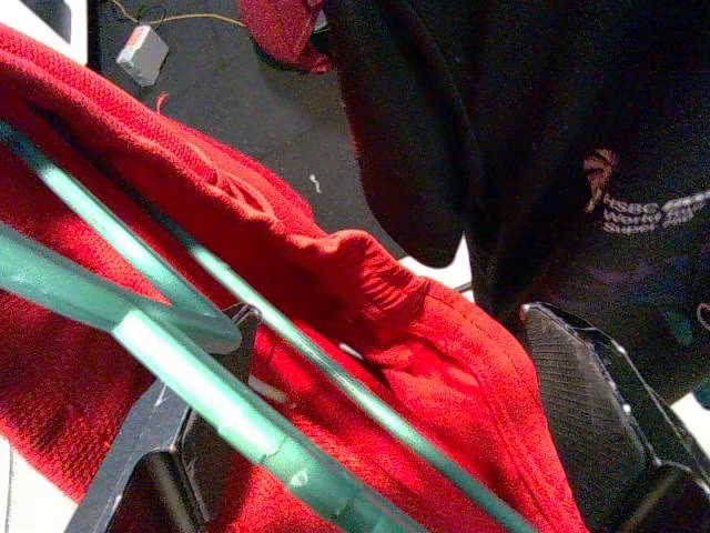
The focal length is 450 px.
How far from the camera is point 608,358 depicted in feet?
0.27

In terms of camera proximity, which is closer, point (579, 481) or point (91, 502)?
point (91, 502)

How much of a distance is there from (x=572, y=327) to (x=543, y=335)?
1.1 cm

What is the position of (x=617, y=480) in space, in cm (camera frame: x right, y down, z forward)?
(4.1, 3.4, 7.2)

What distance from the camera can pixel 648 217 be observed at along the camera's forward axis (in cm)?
26.0

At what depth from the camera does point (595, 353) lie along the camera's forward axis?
3.30 inches

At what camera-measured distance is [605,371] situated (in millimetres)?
80

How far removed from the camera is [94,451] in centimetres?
8.3

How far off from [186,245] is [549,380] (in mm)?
89

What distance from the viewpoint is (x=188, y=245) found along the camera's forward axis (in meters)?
0.11

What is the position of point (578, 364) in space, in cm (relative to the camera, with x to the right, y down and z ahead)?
(4.2, 1.9, 8.7)

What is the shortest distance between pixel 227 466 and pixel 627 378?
72 millimetres

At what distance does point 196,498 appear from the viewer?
71 millimetres

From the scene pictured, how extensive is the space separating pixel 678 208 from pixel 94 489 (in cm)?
28.6

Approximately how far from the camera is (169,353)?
0.07 m

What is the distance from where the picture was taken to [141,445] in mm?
66

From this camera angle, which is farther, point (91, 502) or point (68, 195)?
point (68, 195)

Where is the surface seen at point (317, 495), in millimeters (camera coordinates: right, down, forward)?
(-6, 32, 63)

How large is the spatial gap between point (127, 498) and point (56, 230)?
0.206 feet

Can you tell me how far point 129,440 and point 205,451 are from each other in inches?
0.47
